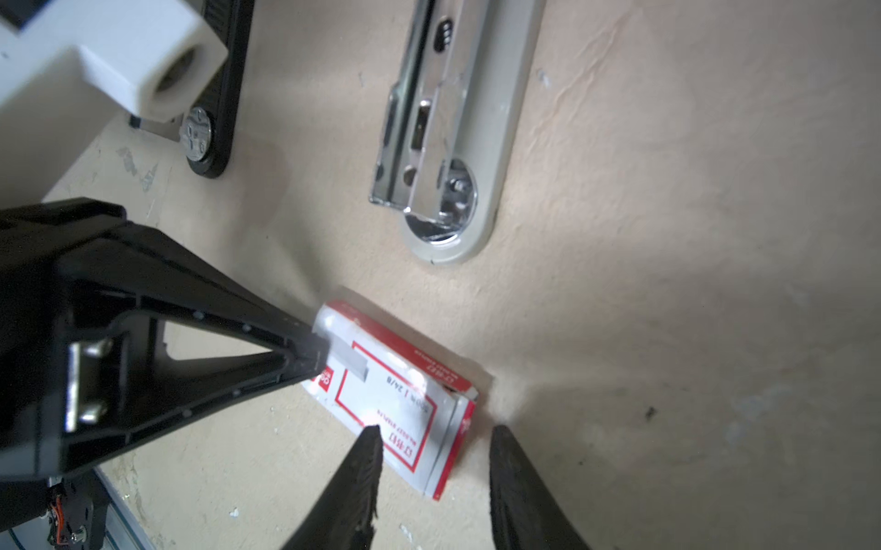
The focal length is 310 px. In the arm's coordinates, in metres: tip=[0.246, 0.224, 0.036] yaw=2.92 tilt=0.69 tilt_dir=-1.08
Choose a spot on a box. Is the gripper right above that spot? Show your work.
Box: pixel (383, 384)
Spot straight below the gripper: (448, 432)
Error right in the image ≈ -0.027 m
Error up in the image ≈ 0.010 m
Image right, in the arm's axes = (cos(yaw), sin(yaw)) = (cos(2.92), sin(2.92)) = (-0.976, 0.220)
Image up, in the arm's axes = (-sin(yaw), cos(yaw)) = (-0.220, -0.976)
Move = error right × image right + error up × image up = -0.027 × (-0.976, 0.220) + 0.010 × (-0.220, -0.976) = (0.024, -0.016) m
New position = tip + move = (0.246, 0.224) + (0.024, -0.016) = (0.270, 0.208) m
Length of the move = √(0.024² + (-0.016)²) = 0.029 m
Lined up (within 0.02 m)? 0.029 ≥ 0.02, so no
